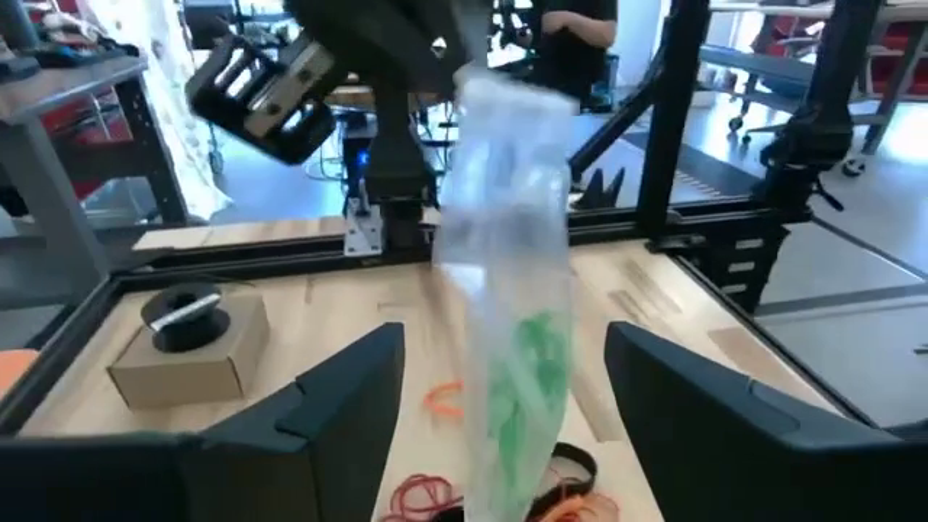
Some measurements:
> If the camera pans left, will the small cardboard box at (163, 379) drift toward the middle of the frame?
yes
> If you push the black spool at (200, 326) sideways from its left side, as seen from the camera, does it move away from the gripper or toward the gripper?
toward the gripper
